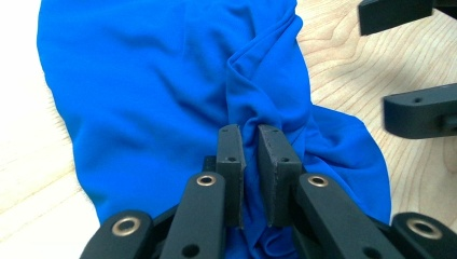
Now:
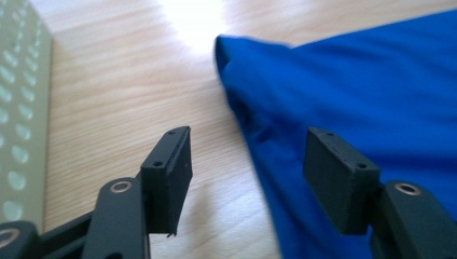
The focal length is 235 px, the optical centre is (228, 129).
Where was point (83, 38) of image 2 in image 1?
out of view
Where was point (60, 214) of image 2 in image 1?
out of view
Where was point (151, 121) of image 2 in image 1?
out of view
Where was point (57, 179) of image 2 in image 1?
out of view
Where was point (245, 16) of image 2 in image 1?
out of view
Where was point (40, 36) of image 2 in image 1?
out of view
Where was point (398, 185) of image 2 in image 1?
on the gripper
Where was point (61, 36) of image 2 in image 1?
out of view
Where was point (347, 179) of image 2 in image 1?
on the gripper
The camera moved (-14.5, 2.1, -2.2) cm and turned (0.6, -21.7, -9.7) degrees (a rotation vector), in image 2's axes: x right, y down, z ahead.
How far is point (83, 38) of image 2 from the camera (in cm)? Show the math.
Same point in image 1: out of view, so can't triangulate
Estimated depth ≈ 20.9 cm
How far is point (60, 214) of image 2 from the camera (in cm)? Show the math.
Same point in image 1: out of view, so can't triangulate
Estimated depth ≈ 12.3 cm
